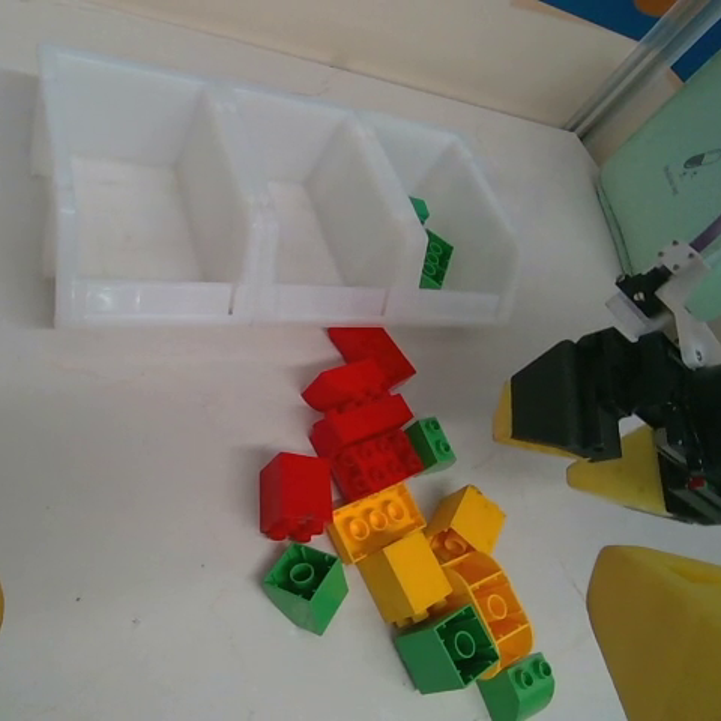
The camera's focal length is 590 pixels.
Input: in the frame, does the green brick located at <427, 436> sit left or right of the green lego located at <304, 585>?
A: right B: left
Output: A
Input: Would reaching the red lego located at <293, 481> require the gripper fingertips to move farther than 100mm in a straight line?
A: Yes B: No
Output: A
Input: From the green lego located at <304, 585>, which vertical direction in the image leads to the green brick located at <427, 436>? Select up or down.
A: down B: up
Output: B
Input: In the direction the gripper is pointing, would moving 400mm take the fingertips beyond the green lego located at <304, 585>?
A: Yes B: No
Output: A
